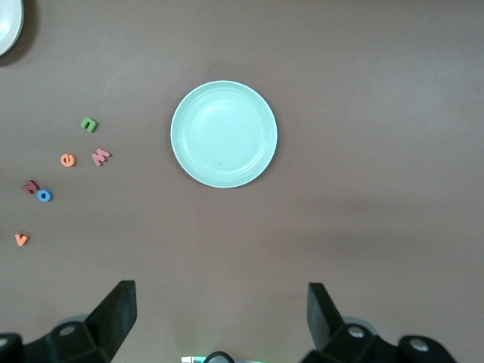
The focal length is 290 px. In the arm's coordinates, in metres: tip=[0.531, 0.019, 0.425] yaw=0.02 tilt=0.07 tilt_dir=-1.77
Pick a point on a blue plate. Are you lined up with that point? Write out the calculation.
Blue plate: at (224, 128)
Where the gripper would land: (239, 174)
Gap right in the picture ≈ -0.028 m
Gap up in the picture ≈ 0.089 m
Picture right, in the arm's axes = (cos(yaw), sin(yaw)) = (cos(0.02), sin(0.02)) = (1.000, 0.020)
Picture up, in the arm's axes = (-sin(yaw), cos(yaw)) = (-0.020, 1.000)
Move = gap right * picture right + gap up * picture up = -0.028 * (1.000, 0.020) + 0.089 * (-0.020, 1.000) = (-0.030, 0.088) m
Goal = tip + move = (0.531, 0.019) + (-0.030, 0.088) = (0.501, 0.107) m
Length of the move = sqrt((-0.030)^2 + 0.088^2) = 0.093 m
Lined up (within 0.02 m)? 0.093 >= 0.02, so no
